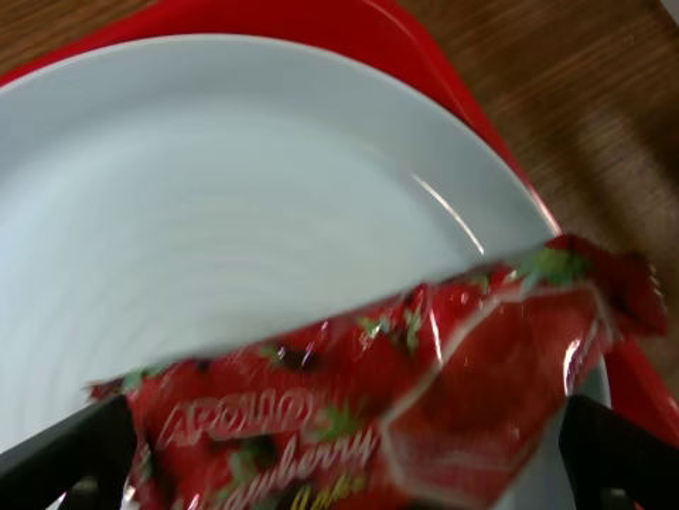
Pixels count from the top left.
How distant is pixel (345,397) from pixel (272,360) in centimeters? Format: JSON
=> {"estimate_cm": 2.0}
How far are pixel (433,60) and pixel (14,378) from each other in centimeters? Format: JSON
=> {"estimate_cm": 14.6}
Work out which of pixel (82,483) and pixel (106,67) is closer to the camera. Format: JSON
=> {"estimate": "pixel (82,483)"}
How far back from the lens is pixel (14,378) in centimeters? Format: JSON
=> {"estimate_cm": 12.3}
